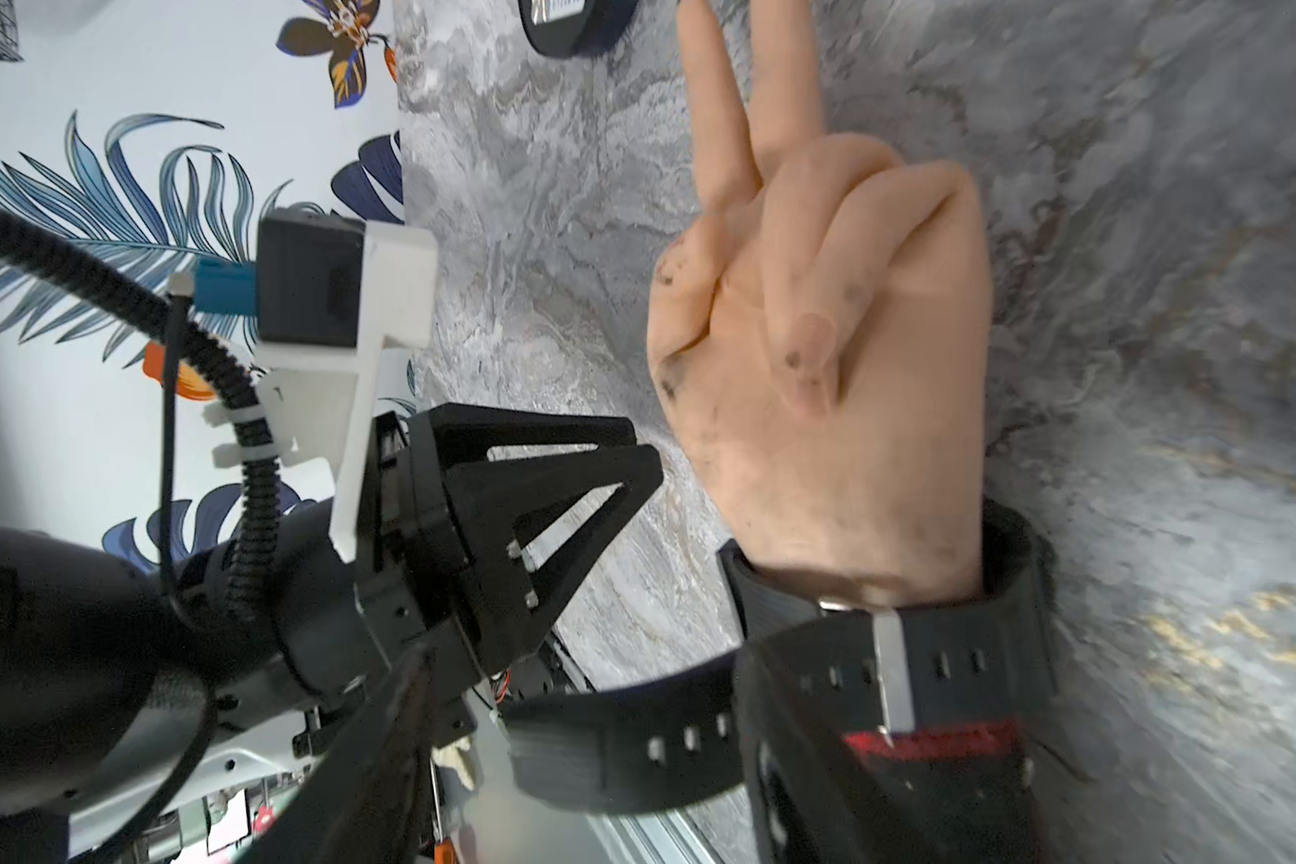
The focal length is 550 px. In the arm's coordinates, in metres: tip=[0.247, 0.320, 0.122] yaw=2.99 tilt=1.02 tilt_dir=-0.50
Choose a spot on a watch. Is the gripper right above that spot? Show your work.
Watch: pixel (899, 670)
Going straight down, the gripper lands at: (817, 574)
Error right in the image ~ 0.022 m
Error up in the image ~ -0.009 m
Image right, in the arm's axes = (cos(yaw), sin(yaw)) = (cos(2.99), sin(2.99)) = (-0.989, 0.151)
Image up, in the arm's axes = (-sin(yaw), cos(yaw)) = (-0.151, -0.989)
Move = error right * image right + error up * image up = 0.022 * (-0.989, 0.151) + (-0.009) * (-0.151, -0.989) = (-0.020, 0.012) m
New position = tip + move = (0.247, 0.320) + (-0.020, 0.012) = (0.227, 0.332) m
Distance to move = sqrt((-0.020)**2 + 0.012**2) = 0.023 m
Lined up (within 0.02 m)? 0.023 >= 0.02, so no
